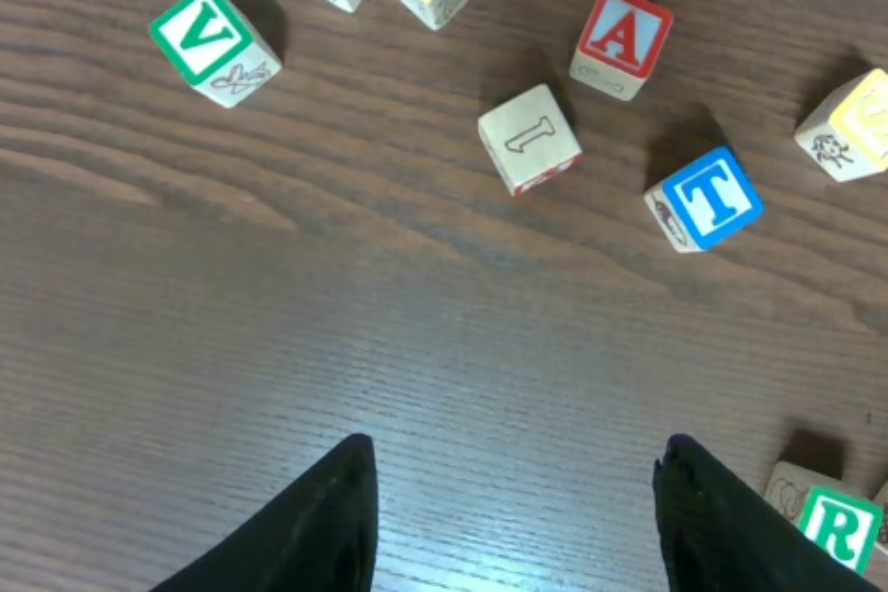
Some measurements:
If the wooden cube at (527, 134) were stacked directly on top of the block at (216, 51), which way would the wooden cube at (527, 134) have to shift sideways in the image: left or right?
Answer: Left
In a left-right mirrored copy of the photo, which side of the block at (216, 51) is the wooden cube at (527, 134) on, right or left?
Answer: Left
